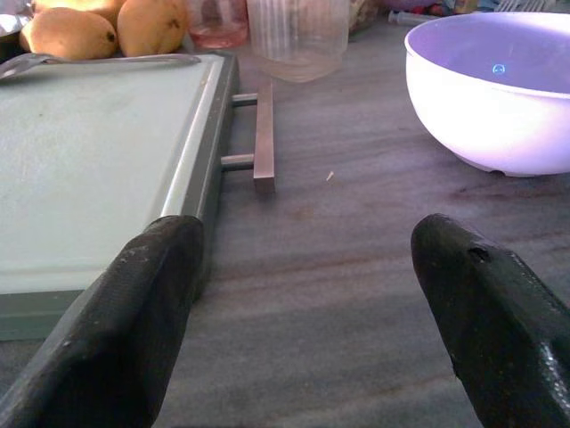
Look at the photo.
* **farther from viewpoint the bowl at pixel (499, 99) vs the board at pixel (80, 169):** The board.
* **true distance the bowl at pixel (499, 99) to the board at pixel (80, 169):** 214 millimeters.
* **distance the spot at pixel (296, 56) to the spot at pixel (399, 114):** 108 millimeters.
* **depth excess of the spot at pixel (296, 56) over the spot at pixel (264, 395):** 191 millimeters.
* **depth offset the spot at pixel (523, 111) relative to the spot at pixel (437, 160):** -62 millimeters.
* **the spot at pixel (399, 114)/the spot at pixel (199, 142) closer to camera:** The spot at pixel (199, 142).
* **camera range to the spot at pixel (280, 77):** 328 millimeters.
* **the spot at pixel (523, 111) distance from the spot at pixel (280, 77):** 217 millimeters.
